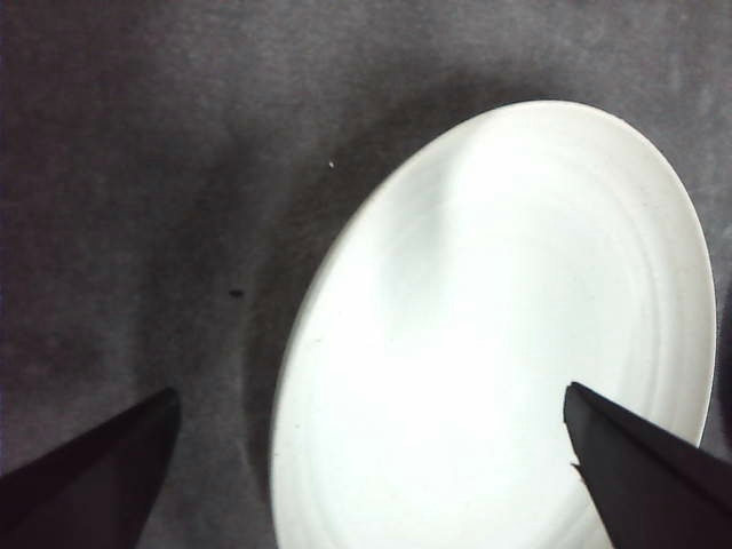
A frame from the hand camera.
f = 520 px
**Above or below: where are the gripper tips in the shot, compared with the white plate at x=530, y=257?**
below

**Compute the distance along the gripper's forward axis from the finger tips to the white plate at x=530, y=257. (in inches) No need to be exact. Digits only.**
3

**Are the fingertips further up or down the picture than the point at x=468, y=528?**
up

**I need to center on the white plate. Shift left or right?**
right

